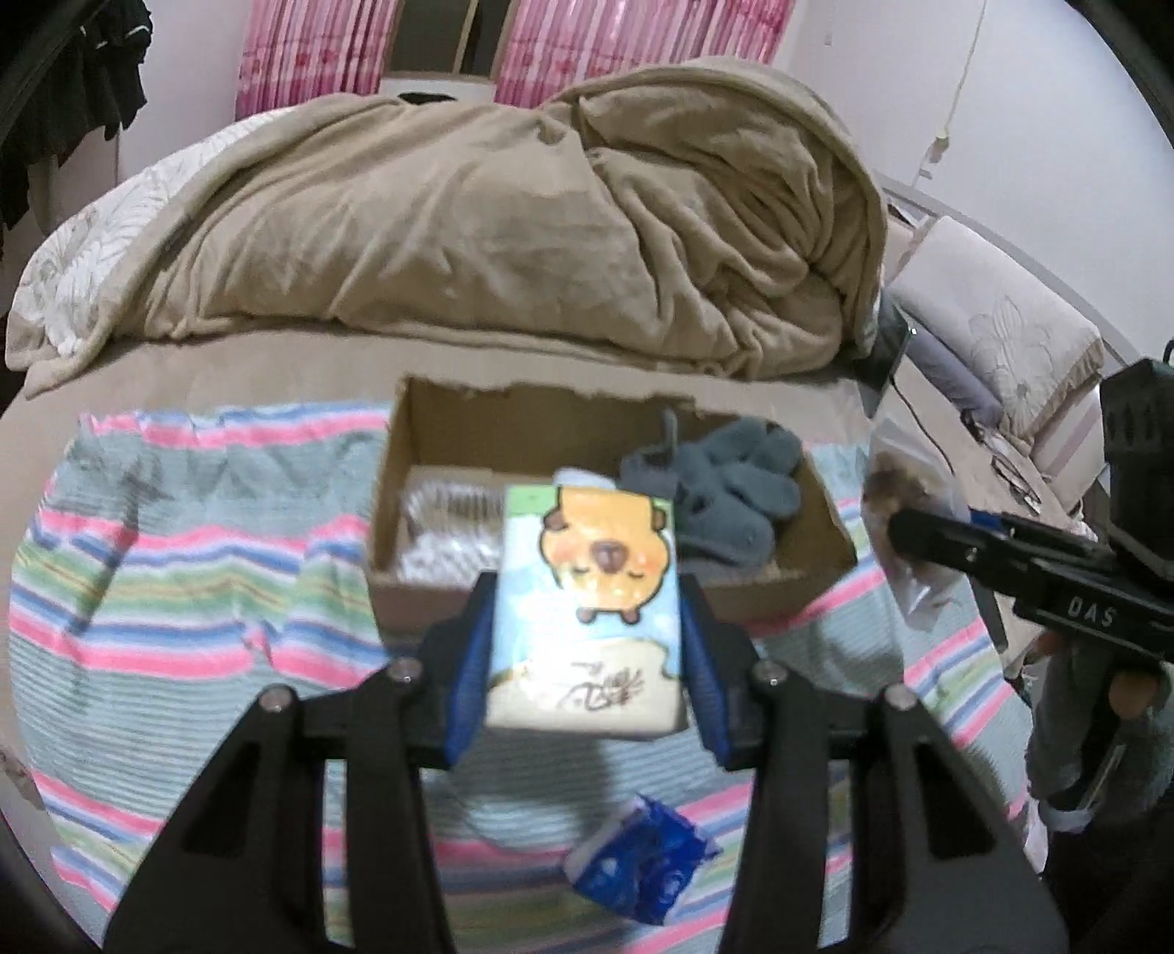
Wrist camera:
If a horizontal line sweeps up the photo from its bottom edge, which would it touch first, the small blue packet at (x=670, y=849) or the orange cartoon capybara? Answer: the small blue packet
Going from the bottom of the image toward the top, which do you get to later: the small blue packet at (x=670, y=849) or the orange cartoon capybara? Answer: the orange cartoon capybara
